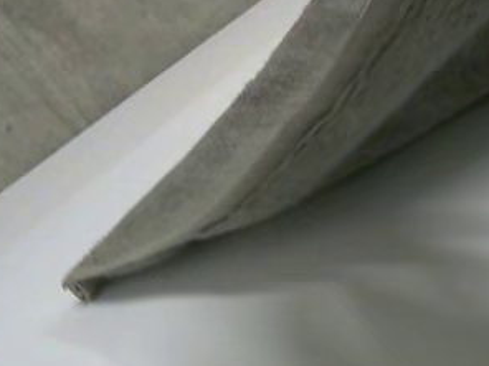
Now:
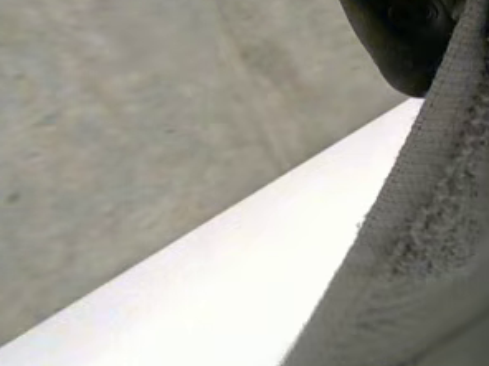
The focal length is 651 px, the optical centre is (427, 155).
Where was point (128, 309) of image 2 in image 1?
out of view
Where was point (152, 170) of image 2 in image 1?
out of view
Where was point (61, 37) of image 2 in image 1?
out of view
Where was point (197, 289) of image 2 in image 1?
out of view
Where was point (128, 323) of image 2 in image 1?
out of view
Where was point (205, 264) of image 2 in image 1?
out of view
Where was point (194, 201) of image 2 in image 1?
out of view
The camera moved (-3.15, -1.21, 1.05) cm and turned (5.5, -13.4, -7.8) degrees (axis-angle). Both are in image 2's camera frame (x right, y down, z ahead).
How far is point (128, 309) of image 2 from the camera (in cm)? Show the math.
In image 1: out of view, so can't triangulate
Depth ≈ 45.9 cm
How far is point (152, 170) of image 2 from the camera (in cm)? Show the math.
In image 1: out of view, so can't triangulate
Depth ≈ 57.0 cm
